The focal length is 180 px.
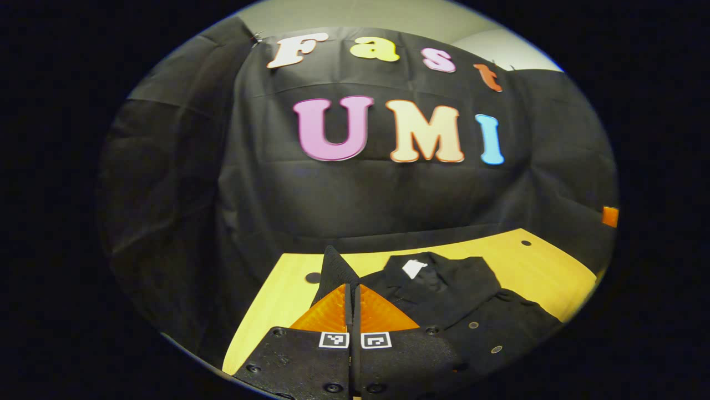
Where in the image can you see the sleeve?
(335, 266)

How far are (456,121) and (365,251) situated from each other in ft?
2.440

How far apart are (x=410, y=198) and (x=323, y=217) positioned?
353 mm

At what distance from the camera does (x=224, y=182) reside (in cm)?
57.0

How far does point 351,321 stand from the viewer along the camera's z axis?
0.076m

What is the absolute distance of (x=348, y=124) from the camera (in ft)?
1.914

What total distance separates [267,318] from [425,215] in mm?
685

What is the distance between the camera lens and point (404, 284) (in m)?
0.354

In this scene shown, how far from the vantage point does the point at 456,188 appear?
64.4 cm

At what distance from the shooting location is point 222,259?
0.517 metres

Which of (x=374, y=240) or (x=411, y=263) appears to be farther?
(x=374, y=240)

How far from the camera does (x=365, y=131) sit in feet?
1.927

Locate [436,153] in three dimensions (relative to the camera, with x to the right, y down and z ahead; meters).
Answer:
(0.318, -0.216, 0.608)

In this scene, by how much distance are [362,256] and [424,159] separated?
456mm

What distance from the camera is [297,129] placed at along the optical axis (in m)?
0.588

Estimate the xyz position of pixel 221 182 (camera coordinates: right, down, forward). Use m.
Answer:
(-0.539, -0.090, 0.560)

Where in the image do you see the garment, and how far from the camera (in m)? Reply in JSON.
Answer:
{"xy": [449, 294], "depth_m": 0.283}

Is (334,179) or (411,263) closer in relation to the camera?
(411,263)

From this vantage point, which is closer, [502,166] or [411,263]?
[411,263]
